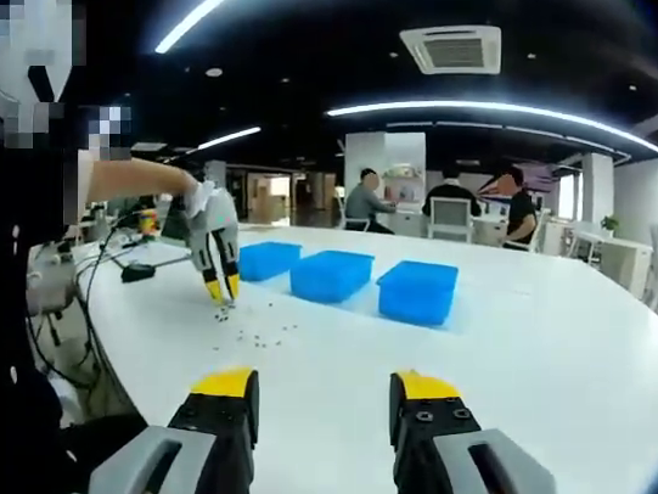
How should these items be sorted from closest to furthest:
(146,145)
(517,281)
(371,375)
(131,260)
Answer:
(371,375) < (517,281) < (131,260) < (146,145)

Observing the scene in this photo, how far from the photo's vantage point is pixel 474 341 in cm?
29.6

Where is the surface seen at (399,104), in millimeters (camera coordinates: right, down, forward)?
(1087, -2192, 3397)

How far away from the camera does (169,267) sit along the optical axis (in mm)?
624

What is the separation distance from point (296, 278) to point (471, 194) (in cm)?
254.7

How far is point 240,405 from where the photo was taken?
0.07 m

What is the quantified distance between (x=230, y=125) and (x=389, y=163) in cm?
306.6

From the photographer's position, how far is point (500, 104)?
8.758 feet

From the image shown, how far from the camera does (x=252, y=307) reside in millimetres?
412

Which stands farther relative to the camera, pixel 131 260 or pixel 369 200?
pixel 369 200

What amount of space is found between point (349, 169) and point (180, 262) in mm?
4210

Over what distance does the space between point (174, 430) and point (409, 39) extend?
2.64 meters

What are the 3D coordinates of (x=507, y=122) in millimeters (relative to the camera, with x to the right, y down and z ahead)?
(3271, -2293, 3438)

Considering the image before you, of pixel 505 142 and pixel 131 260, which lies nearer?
pixel 131 260

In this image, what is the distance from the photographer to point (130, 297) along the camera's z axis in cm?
40.0

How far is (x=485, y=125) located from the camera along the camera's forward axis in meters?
3.86

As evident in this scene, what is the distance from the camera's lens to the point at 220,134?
4.38 meters

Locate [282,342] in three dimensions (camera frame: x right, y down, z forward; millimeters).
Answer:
(-59, 122, 309)

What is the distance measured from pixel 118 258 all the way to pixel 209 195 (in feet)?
2.20

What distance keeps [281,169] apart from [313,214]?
3.349 feet

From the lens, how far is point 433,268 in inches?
19.19

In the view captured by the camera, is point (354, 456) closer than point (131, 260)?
Yes

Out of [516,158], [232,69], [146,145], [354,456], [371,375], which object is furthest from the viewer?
[146,145]
